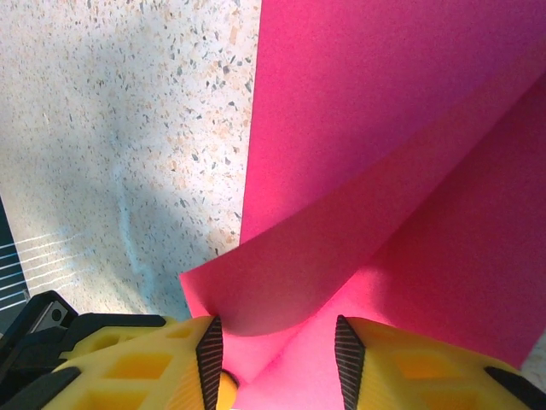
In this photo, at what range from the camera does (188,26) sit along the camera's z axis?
0.409 ft

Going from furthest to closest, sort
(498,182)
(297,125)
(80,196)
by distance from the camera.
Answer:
(80,196)
(297,125)
(498,182)

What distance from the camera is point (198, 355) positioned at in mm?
70

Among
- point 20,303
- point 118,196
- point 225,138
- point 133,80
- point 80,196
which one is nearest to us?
point 225,138

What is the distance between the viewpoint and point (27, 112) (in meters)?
0.302

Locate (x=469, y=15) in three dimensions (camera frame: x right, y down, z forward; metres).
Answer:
(0.040, -0.039, 0.067)

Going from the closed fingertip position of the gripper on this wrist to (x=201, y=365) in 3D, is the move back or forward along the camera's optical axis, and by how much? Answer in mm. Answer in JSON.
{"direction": "back", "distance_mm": 20}

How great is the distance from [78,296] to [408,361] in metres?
0.367

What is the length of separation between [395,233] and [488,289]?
0.081 ft

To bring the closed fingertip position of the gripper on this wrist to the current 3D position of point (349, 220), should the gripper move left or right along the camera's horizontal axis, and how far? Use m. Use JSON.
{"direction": "right", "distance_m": 0.019}

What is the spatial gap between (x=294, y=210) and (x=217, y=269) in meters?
0.031

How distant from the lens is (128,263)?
0.226 metres

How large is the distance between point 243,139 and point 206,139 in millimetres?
22

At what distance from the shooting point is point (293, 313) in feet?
0.344

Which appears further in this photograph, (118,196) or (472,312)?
(118,196)

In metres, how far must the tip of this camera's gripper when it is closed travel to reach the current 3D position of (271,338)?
0.022

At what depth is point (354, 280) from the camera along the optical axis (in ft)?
0.336

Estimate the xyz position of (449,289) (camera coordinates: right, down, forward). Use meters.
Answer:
(0.044, 0.020, 0.083)

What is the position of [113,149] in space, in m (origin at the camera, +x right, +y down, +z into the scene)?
(-0.095, -0.035, 0.196)

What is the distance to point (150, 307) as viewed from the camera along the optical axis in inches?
8.59

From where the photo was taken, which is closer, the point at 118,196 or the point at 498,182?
the point at 498,182

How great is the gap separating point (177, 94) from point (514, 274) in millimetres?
131

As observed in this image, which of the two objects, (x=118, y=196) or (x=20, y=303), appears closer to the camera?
(x=118, y=196)

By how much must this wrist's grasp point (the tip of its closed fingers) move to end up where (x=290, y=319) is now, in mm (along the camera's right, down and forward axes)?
(4, 1, 13)

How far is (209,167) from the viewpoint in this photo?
5.43 inches

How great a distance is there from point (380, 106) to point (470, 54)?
22mm

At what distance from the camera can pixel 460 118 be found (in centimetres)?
7.1
